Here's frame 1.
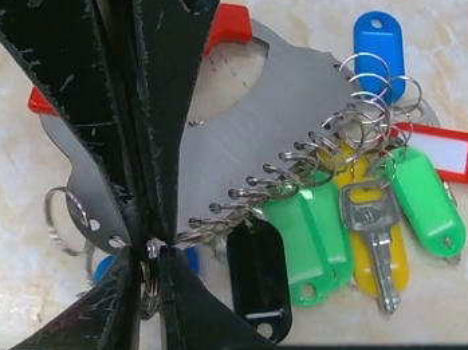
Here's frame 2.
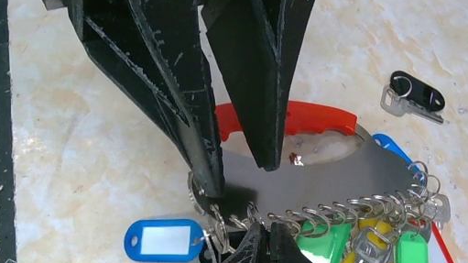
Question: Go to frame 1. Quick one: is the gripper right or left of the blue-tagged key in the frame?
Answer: Left.

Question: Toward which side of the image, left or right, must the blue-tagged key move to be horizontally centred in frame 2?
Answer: Right.

